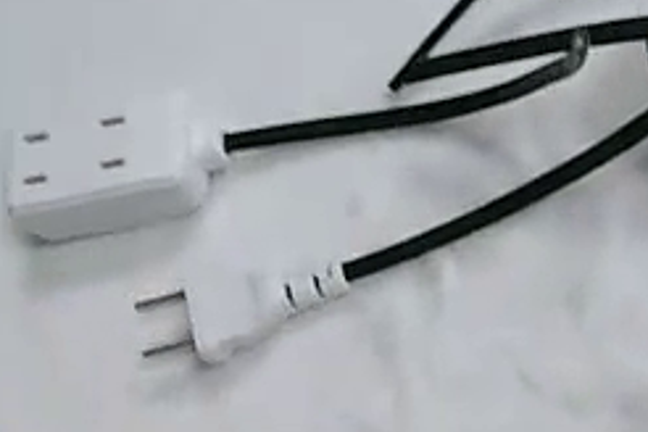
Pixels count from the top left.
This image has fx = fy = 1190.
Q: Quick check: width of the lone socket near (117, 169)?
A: 0.028 m
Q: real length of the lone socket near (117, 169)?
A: 0.055 m
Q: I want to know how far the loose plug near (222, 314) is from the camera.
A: 0.285 m
